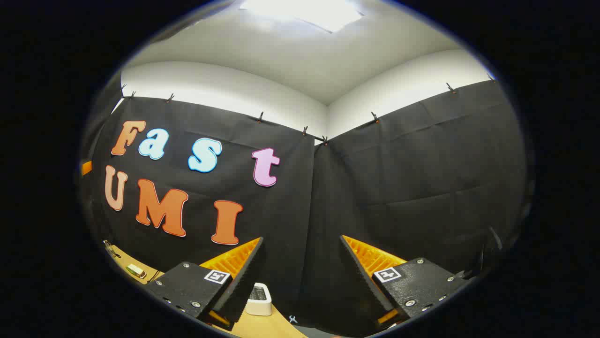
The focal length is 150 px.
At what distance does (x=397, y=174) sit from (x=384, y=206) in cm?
20.1

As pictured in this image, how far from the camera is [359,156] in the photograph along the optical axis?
3.121 ft

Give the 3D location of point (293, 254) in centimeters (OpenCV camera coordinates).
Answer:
(-5.2, 62.3, 87.0)

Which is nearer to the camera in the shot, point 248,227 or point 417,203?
point 417,203

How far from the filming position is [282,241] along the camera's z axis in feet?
2.82

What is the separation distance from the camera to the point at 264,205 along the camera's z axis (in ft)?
2.92

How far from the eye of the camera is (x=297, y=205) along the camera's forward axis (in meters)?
1.00

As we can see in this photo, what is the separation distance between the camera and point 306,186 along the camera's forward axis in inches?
42.71

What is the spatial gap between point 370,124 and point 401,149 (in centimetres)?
34.1

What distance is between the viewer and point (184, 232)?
59.1 cm

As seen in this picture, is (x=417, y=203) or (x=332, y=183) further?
(x=332, y=183)

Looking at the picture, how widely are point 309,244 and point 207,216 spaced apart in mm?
778

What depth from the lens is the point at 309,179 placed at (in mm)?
1116

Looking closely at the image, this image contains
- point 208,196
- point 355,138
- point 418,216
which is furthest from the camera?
point 355,138

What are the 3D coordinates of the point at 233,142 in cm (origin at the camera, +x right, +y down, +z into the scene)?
(-44.8, -23.1, 90.4)

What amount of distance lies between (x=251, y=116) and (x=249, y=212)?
0.80m

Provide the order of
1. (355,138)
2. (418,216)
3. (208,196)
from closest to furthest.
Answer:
(418,216) → (208,196) → (355,138)

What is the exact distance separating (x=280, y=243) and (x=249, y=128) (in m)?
0.92

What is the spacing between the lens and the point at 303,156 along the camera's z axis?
116.4 cm

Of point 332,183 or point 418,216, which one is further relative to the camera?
point 332,183

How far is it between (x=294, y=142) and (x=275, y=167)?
307 mm

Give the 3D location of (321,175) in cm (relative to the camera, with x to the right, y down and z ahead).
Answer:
(16.8, 2.4, 119.4)

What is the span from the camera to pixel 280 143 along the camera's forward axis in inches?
43.16
